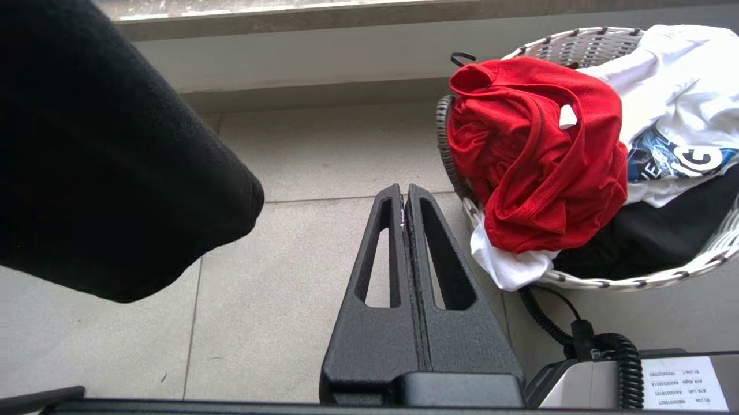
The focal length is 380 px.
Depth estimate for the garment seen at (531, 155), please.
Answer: About 37 centimeters
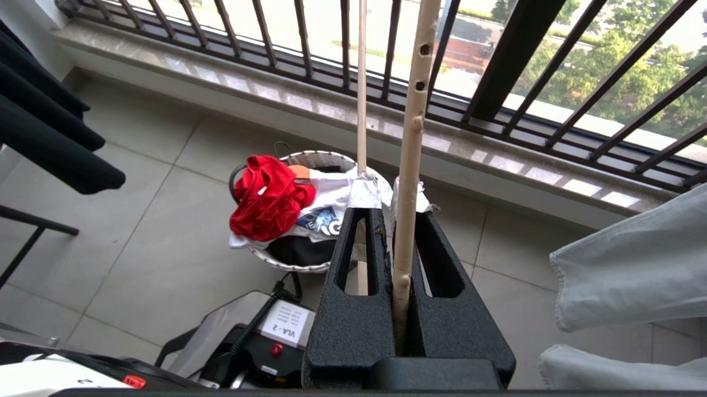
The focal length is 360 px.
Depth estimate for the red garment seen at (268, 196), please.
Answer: About 88 centimeters
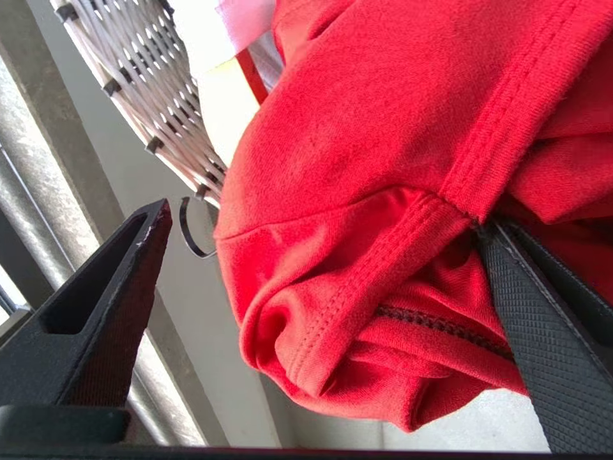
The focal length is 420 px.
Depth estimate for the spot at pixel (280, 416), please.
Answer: About 102 centimeters
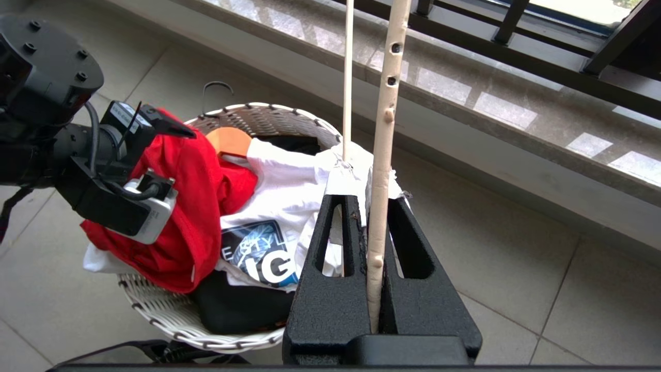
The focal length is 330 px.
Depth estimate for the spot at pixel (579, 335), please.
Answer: About 65 centimeters
